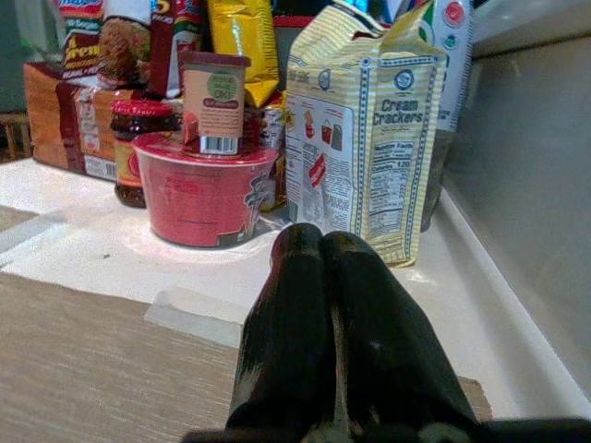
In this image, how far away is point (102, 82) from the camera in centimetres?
43.0

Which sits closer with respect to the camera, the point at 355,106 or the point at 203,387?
the point at 203,387

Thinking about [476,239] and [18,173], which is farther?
[18,173]

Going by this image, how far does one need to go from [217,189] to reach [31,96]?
0.326 metres

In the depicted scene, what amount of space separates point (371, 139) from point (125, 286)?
0.699ft

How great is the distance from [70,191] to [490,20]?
1.491 feet

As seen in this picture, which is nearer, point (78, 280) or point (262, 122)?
point (78, 280)

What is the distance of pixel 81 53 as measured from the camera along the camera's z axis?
1.392 ft

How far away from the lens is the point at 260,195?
0.346 meters

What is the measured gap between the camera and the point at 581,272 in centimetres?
19.0

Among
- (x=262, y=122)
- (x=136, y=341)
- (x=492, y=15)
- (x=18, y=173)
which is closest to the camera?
(x=136, y=341)

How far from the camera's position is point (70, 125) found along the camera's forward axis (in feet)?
1.486

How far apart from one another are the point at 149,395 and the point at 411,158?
24.7 centimetres

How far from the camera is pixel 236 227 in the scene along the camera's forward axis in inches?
13.28

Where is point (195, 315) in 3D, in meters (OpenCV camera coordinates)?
(-0.066, 0.065, 0.248)

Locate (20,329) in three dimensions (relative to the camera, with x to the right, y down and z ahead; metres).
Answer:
(-0.159, 0.065, 0.216)

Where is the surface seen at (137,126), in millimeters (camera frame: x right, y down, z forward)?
(-159, -92, 376)

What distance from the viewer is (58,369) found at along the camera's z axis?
0.193 m

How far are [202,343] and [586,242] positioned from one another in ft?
0.712

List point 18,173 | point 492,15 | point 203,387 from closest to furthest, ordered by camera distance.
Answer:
point 203,387, point 492,15, point 18,173

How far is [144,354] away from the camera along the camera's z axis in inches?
8.25

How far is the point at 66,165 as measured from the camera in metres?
0.480

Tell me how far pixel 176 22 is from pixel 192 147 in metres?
0.175
